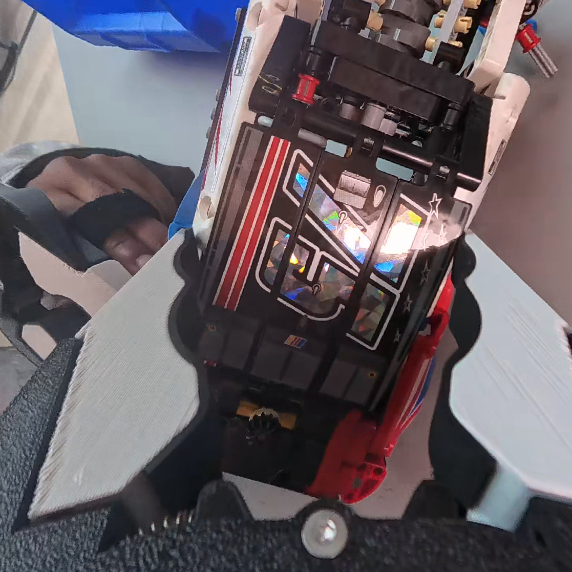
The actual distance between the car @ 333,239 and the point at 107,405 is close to 7.1 cm.
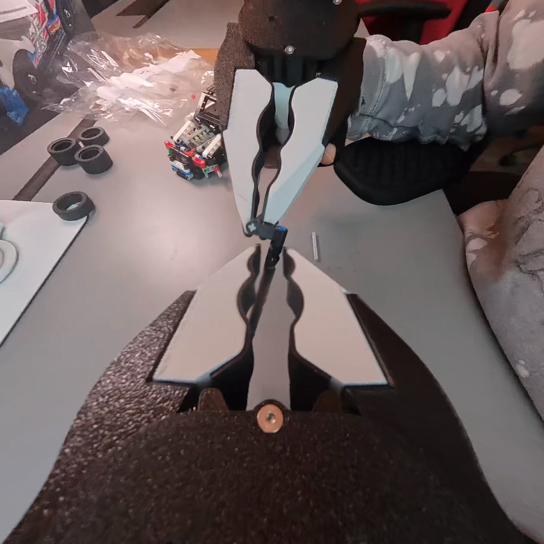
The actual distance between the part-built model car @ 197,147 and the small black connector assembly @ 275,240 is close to 26.8 cm.
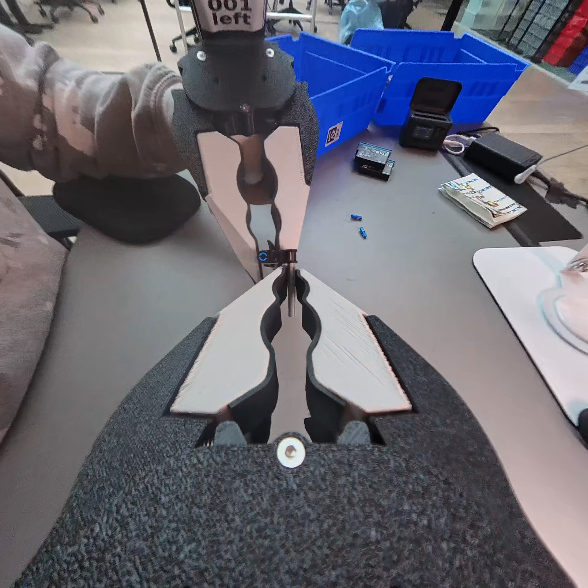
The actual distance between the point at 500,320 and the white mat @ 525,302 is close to 4.4 cm.
